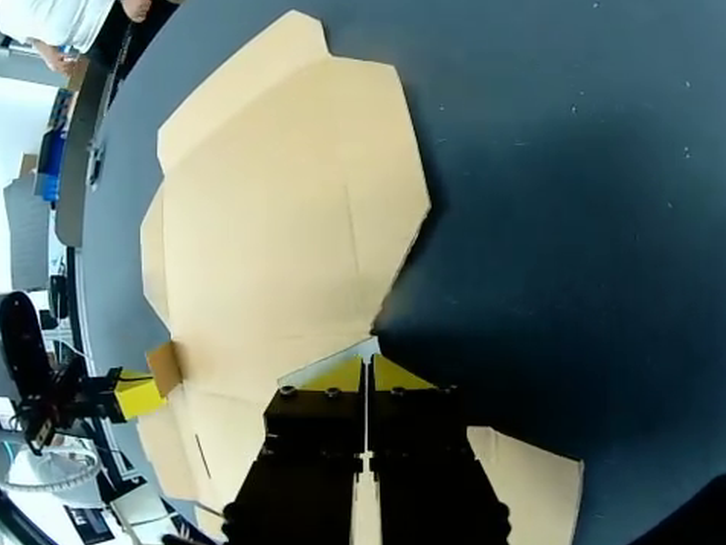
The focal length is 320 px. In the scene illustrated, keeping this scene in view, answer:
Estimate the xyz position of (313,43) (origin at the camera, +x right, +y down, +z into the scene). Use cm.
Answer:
(-2.9, -12.6, 14.5)

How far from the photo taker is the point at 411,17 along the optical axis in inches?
4.54

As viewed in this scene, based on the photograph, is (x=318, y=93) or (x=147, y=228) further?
(x=147, y=228)

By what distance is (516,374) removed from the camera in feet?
0.331

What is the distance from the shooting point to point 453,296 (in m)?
0.113

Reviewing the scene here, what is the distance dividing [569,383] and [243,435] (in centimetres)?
18.9

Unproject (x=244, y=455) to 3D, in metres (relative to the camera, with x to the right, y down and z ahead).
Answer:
(-0.081, 0.127, 0.185)

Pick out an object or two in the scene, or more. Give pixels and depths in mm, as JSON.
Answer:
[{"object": "box", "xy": [282, 212], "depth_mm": 155}]

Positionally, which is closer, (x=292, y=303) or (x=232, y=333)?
(x=292, y=303)

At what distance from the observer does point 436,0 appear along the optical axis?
0.108 metres

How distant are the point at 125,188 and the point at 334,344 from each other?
13.77 inches

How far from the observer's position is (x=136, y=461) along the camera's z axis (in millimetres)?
376

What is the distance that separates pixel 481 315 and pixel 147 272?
281 mm

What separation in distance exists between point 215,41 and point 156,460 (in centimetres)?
39.4

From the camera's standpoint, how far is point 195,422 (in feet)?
0.718

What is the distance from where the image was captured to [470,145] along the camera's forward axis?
0.107 m

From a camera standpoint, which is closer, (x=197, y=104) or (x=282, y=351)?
(x=282, y=351)

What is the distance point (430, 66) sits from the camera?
0.112m
